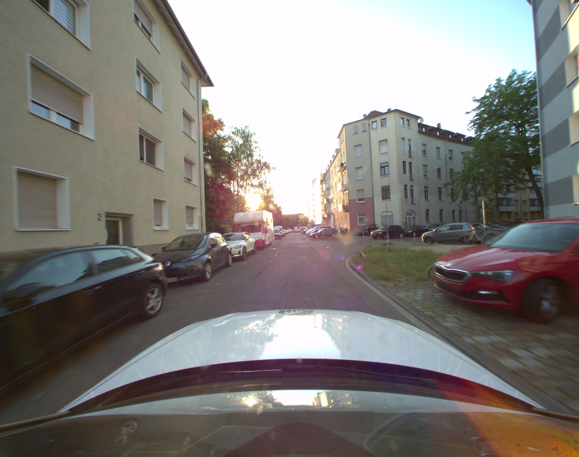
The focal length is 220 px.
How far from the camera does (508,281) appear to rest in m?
3.23

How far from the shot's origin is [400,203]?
30.8 m

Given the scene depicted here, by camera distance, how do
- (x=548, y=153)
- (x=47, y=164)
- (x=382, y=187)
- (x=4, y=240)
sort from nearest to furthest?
(x=4, y=240) < (x=47, y=164) < (x=548, y=153) < (x=382, y=187)

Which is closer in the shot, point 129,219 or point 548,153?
point 129,219

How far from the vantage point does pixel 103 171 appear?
793 centimetres

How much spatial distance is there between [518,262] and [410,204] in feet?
104

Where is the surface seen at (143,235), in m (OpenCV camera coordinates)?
(-6.80, 0.39, 9.80)

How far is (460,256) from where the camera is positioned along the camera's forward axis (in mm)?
4114

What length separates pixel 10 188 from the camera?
5257 millimetres

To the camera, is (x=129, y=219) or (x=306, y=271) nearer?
(x=306, y=271)

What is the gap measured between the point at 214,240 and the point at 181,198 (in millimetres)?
6705

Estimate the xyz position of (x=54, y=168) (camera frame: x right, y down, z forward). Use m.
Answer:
(-6.92, -1.69, 6.28)

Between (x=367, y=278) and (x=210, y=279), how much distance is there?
4.87 meters

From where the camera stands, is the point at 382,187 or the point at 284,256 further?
the point at 382,187

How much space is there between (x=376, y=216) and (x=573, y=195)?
72.4ft

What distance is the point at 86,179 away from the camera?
7211 millimetres

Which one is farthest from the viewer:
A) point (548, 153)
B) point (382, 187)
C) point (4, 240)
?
point (382, 187)

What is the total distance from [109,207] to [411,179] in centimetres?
3456

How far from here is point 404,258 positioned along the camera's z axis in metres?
8.11

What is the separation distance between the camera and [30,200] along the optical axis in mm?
5895

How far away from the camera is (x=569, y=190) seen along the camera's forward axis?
10.6 meters

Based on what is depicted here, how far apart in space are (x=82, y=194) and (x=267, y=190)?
80.5ft

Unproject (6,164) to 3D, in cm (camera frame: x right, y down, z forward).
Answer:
(-692, -149, 523)
